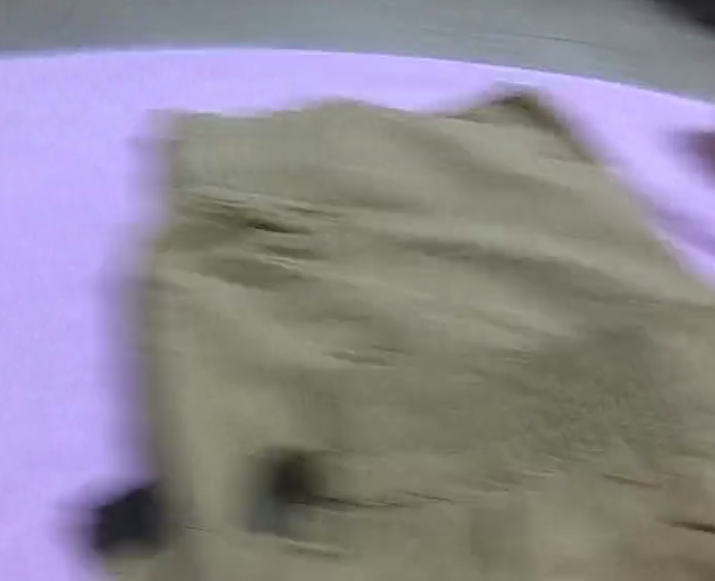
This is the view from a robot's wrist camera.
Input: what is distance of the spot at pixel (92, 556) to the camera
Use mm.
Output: 218 mm
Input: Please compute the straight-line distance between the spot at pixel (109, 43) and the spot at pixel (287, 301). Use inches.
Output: 50.8 in
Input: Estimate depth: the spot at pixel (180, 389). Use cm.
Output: 25.6 cm
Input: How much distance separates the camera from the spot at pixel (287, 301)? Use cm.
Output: 29.5 cm
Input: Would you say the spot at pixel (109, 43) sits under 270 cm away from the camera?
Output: yes
